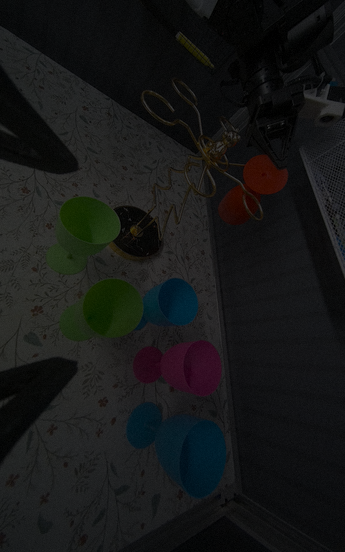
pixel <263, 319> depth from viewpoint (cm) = 55
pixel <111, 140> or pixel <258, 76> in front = pixel <258, 76>
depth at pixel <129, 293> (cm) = 31
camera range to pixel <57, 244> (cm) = 41
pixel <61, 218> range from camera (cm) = 31
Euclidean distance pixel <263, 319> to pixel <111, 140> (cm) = 69
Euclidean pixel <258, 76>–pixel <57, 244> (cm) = 46
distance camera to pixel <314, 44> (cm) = 29
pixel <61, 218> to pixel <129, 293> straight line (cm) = 16
